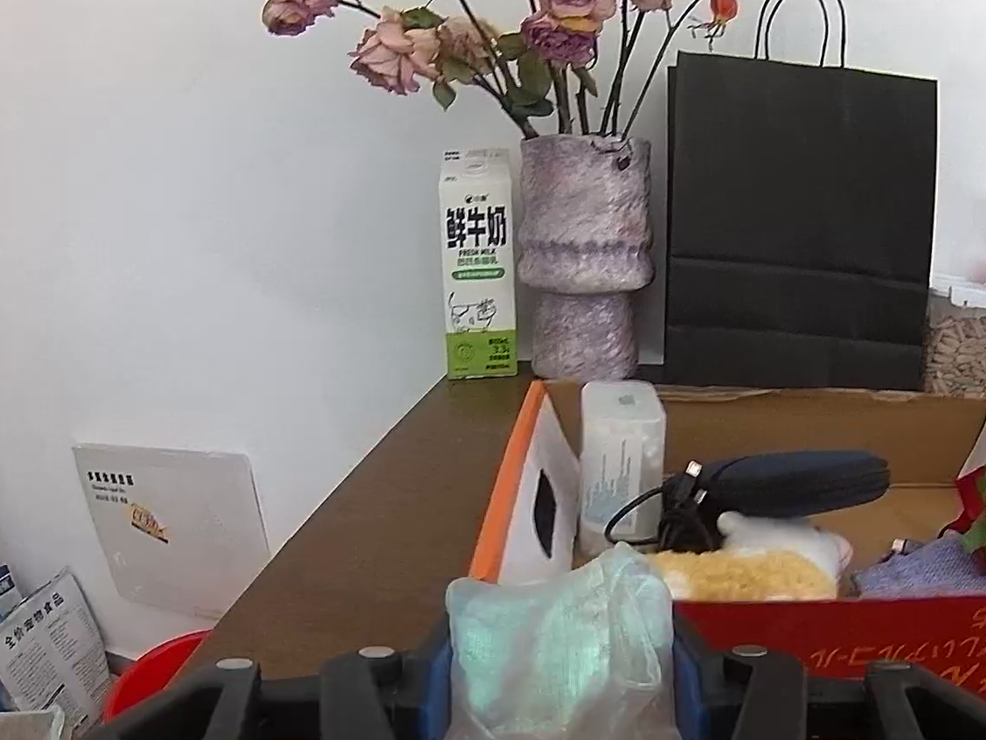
Planning a pinch grasp: is the white carton at pixel (475, 179) narrower than the 13 cm finger gap?
A: No
B: Yes
-> B
When you look at this photo, can you tell me which of the two, the plastic bag at pixel (563, 669) or the white carton at pixel (475, 179), is positioned farther away from the camera that took it?
A: the white carton
B: the plastic bag
-> A
